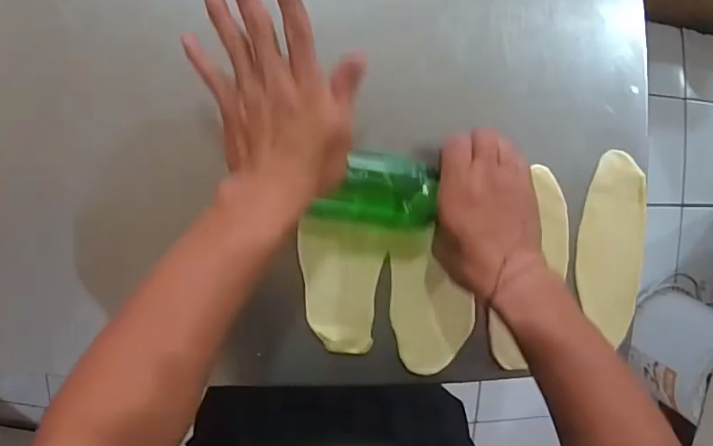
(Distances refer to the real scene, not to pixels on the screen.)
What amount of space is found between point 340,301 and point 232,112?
0.198 m

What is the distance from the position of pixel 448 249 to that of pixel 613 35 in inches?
11.10

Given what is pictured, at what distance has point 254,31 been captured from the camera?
37.8 cm

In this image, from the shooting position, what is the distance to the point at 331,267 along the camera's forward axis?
495 mm

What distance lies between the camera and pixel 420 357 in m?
0.516

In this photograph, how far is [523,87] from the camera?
49.2 centimetres

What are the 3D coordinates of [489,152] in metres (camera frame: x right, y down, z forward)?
(0.109, -0.057, 0.441)

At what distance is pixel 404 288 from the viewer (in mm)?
507

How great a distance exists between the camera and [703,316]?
3.876 feet

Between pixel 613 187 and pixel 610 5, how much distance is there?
0.182 metres

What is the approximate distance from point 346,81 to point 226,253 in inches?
6.11

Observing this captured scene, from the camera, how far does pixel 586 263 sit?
1.682 feet

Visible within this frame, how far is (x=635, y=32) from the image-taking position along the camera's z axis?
0.487 m

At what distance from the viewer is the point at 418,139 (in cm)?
49.6

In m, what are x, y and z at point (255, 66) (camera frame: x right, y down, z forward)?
(-0.071, -0.113, 0.383)

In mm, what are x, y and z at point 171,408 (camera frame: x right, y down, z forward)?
(-115, 118, 324)
